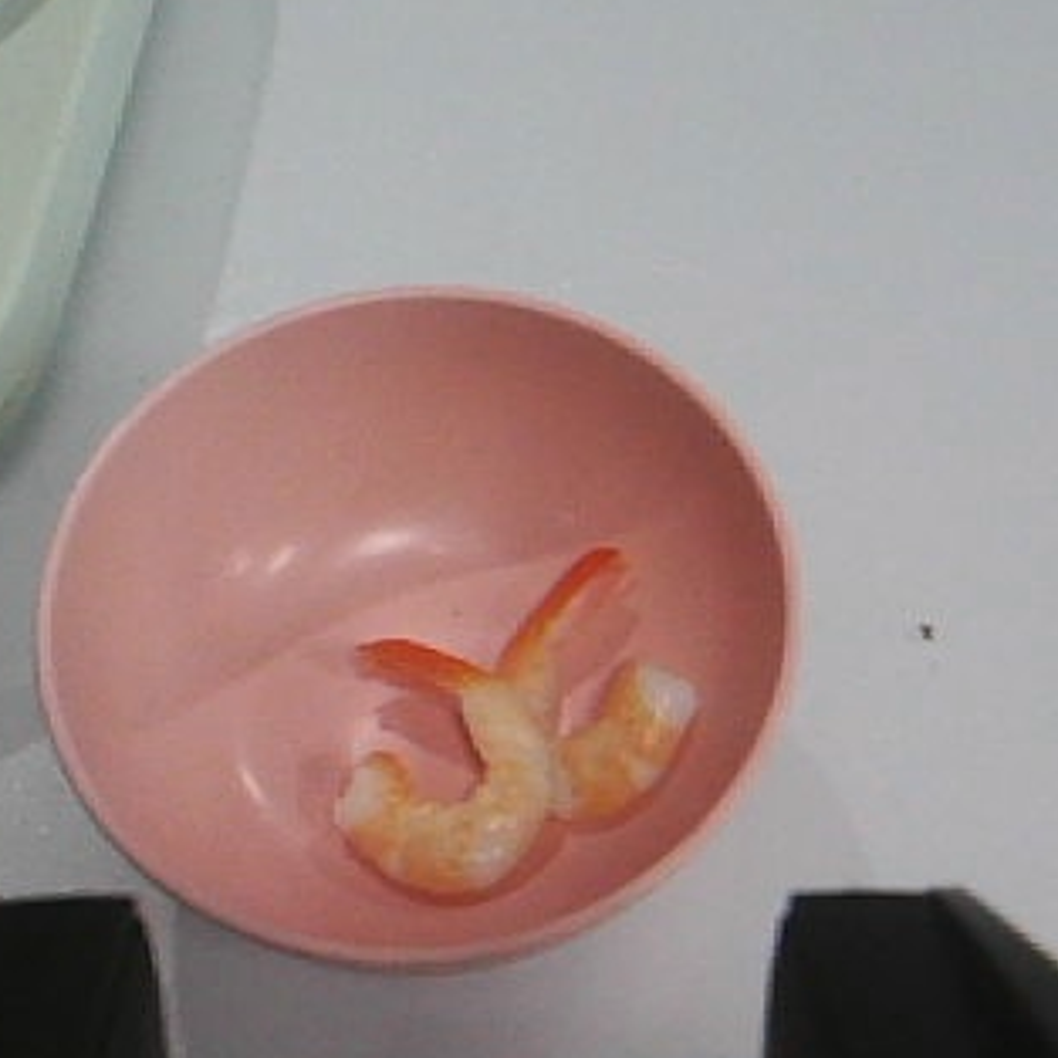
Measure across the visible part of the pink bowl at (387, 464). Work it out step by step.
True span ≈ 13.2 cm
Edges: (38, 628), (792, 628)
Span in the image = 792 - 38 = 754 px
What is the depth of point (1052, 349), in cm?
38.6
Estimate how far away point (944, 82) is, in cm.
42.8
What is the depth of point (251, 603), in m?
0.342
